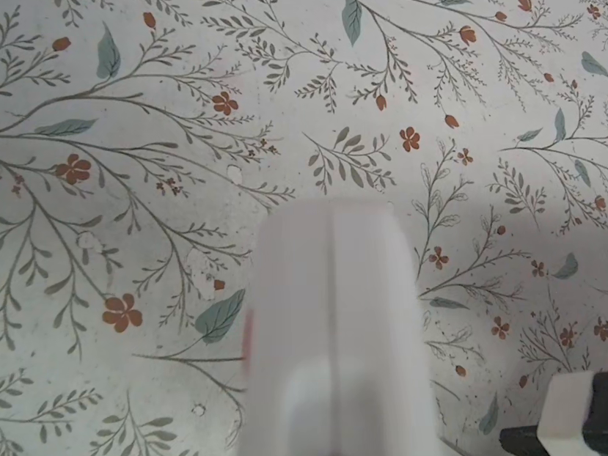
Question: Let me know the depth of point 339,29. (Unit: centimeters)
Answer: Around 33.8 cm.

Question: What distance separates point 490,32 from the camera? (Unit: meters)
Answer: Around 0.379 m.

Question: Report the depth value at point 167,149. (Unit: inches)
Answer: Around 11.4 in.

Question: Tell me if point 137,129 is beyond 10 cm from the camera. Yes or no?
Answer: Yes.

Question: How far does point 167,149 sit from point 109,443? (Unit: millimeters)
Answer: Around 145 mm.

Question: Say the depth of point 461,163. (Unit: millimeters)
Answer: Around 347 mm.

